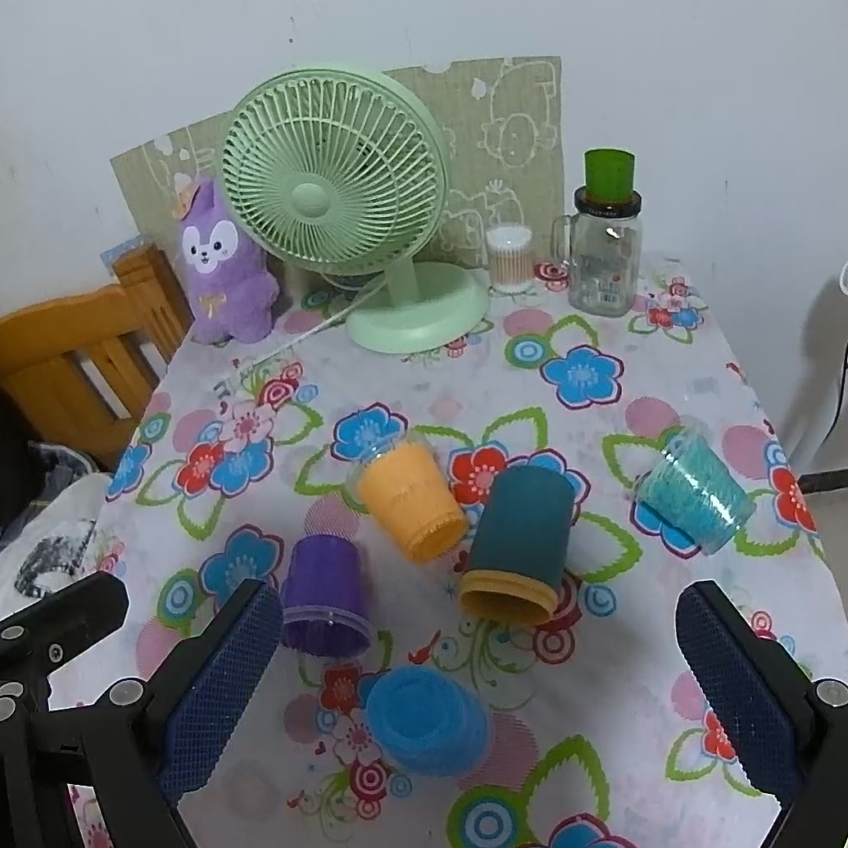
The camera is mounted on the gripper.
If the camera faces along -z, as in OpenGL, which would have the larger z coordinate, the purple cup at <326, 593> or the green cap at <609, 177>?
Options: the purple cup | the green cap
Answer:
the purple cup
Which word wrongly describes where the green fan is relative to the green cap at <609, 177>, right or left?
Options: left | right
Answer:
right
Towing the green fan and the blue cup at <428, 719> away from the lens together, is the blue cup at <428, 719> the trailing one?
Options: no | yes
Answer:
yes
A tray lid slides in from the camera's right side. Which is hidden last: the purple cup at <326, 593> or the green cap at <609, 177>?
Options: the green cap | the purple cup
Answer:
the purple cup
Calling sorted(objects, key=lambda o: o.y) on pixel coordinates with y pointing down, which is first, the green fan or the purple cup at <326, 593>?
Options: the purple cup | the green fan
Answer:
the green fan
